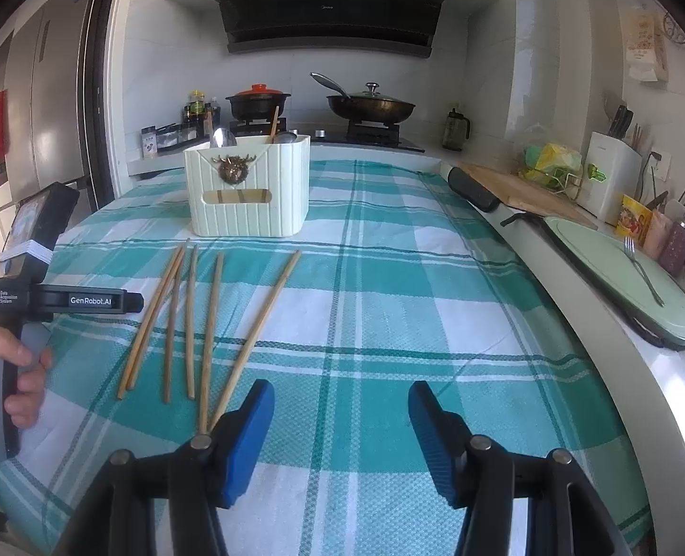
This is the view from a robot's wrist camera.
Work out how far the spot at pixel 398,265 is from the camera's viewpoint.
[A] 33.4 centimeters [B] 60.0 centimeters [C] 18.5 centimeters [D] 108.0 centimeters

[A]

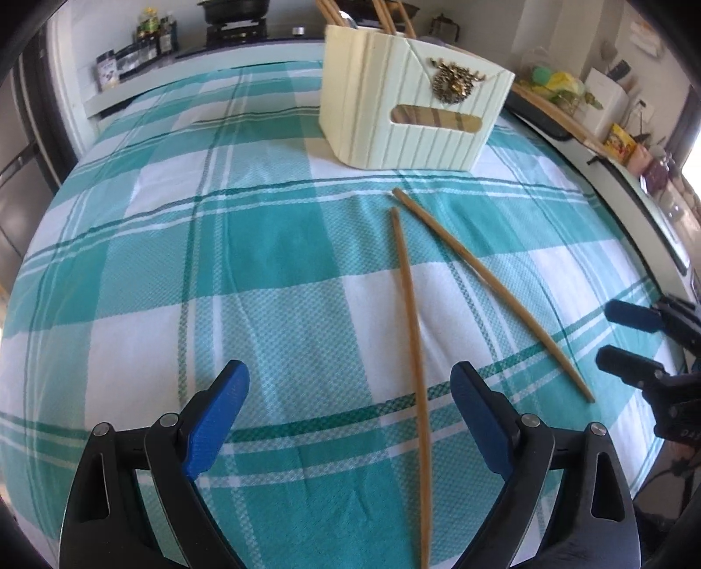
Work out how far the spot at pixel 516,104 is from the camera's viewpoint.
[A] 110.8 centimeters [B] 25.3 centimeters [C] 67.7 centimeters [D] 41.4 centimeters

[D]

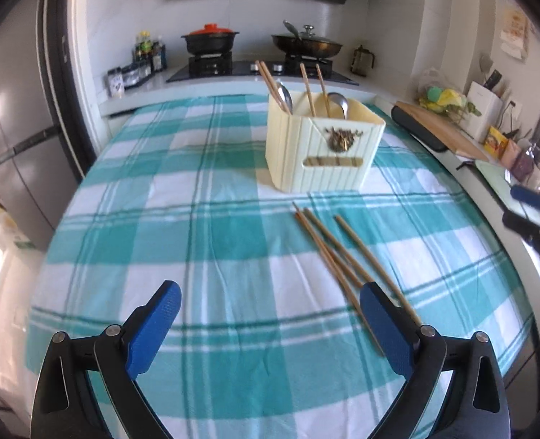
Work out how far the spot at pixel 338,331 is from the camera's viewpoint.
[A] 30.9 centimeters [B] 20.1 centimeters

[B]

